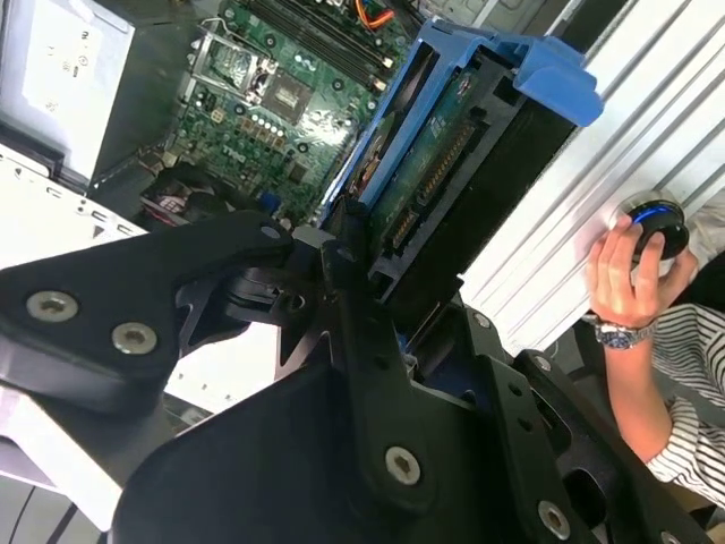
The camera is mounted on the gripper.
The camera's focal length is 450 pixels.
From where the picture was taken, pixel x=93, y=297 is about 7.0 cm away.
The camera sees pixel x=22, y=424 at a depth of 6.4 cm.
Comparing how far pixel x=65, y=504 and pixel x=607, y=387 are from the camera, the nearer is pixel x=607, y=387.
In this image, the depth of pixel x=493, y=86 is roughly 10.2 cm.
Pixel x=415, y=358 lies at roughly 12.8 cm from the camera.
